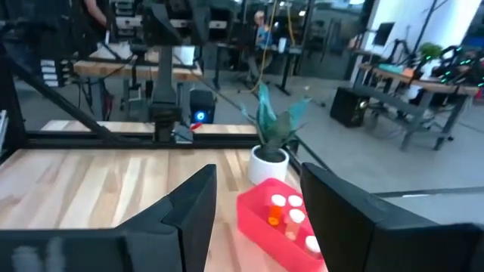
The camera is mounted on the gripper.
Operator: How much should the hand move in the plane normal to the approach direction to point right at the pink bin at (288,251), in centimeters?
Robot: 6.7 cm right, then 26.5 cm down.
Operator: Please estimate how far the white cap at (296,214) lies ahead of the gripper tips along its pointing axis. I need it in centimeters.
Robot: 27.7 cm.
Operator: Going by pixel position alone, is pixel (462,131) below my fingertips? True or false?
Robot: False.
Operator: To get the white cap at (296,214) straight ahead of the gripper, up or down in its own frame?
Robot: Down.
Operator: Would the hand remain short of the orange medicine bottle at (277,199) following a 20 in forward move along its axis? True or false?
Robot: False.
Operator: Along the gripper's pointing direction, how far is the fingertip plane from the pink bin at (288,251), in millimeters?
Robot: 214 mm.
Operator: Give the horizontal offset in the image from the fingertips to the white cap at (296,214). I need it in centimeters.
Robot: 9.1 cm right.
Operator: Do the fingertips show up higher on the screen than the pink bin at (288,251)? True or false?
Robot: True.
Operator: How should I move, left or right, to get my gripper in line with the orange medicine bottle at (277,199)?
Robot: Right.
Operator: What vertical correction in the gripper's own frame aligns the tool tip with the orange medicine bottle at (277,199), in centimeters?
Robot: 23.2 cm down.
